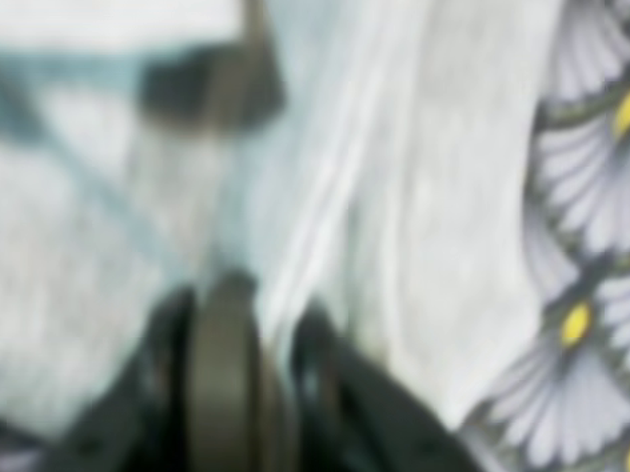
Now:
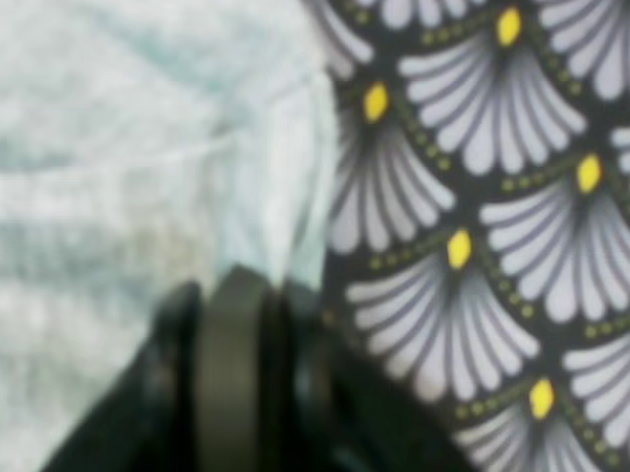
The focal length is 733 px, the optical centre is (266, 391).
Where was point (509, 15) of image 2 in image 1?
out of view
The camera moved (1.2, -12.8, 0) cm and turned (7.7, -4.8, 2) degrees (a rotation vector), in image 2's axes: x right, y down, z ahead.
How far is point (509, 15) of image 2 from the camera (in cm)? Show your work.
Match in image 1: out of view, so can't triangulate
Depth ≈ 12.9 cm
